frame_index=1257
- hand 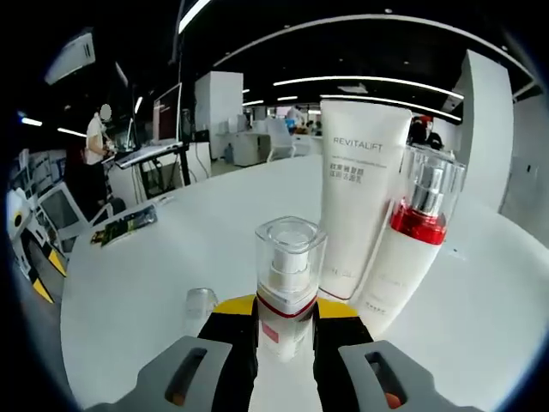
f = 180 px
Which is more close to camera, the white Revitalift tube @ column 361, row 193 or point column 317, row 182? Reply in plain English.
The white Revitalift tube @ column 361, row 193.
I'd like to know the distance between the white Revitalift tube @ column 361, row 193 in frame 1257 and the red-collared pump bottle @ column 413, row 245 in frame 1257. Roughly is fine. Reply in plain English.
About 4 cm apart.
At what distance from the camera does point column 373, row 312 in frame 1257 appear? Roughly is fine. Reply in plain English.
The depth is 11 cm.
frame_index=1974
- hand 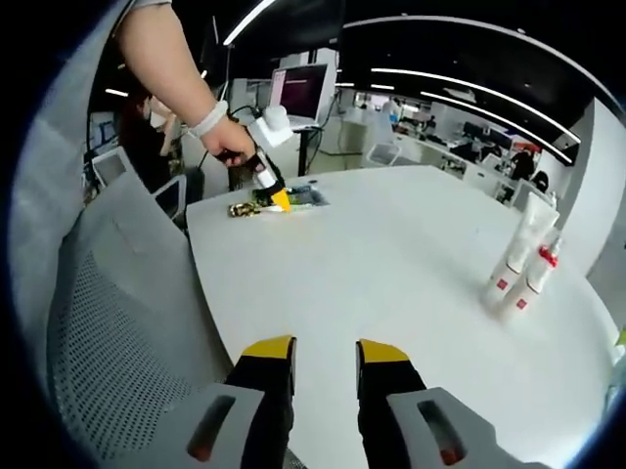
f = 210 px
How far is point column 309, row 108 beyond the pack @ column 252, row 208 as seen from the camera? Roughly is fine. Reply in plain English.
Point column 309, row 108 is farther by 21 cm.
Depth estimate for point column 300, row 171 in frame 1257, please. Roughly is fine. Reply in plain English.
It's about 64 cm away.
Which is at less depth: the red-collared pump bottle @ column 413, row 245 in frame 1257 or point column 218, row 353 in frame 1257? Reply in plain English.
It looks like point column 218, row 353 in frame 1257 is nearer.
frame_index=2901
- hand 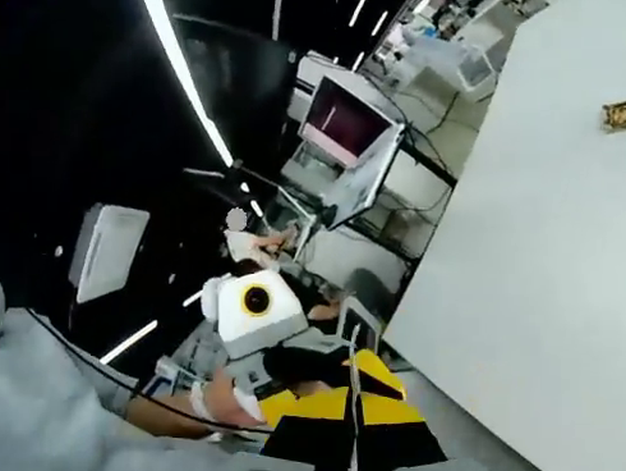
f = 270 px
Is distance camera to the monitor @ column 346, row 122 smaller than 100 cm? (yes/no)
Yes.
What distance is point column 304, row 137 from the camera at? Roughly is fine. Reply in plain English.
Its depth is about 89 cm.
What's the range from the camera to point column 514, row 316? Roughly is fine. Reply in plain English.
Maybe 21 cm.
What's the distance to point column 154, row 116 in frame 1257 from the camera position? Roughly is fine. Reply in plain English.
It's 62 cm away.
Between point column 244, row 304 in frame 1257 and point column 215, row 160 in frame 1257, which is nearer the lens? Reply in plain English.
Point column 244, row 304 in frame 1257 is closer.
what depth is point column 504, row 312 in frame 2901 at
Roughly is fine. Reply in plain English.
It's about 22 cm away.
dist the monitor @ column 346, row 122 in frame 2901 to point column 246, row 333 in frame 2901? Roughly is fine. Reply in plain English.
Straight line: 65 cm.
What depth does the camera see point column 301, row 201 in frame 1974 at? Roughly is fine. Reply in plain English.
Maybe 43 cm.
